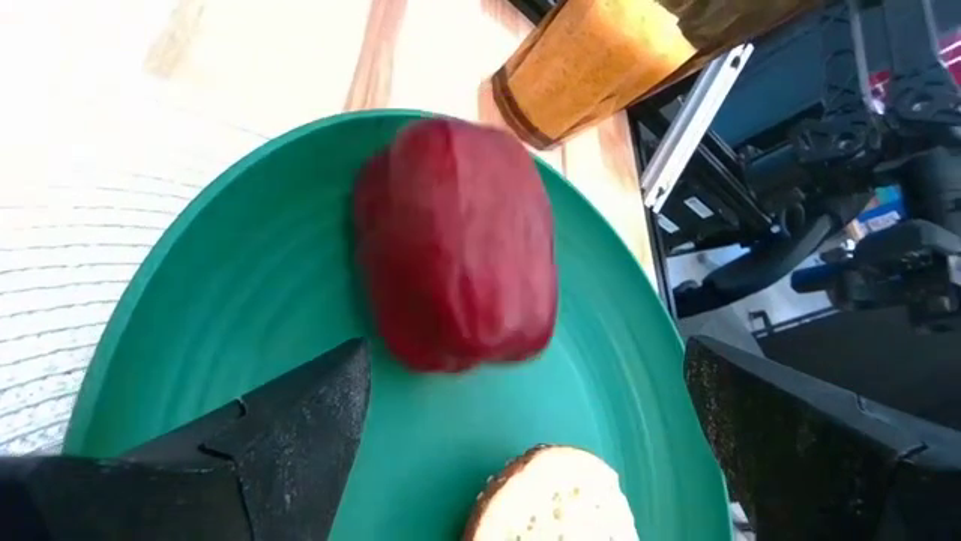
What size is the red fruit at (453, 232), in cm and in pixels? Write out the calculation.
True size ~ 7.7 cm
Opposite edges: (444, 117), (465, 368)
Apparent size = sqrt((465 - 444)**2 + (368 - 117)**2) = 252 px
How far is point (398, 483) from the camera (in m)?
0.159
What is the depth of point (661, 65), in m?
0.260
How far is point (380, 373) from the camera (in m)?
0.170
